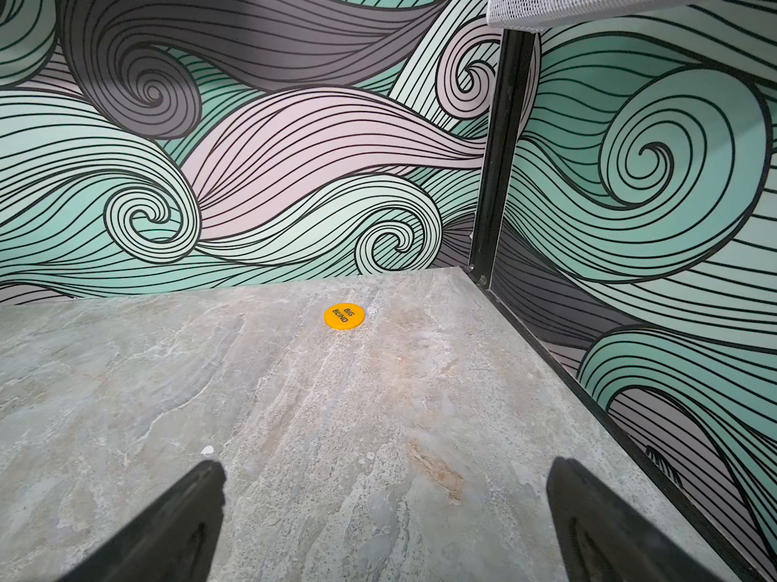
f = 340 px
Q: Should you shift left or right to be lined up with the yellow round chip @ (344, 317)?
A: left
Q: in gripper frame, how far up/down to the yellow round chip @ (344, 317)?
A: down: 12.1 centimetres
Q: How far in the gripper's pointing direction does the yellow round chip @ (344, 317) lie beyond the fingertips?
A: 28.2 centimetres
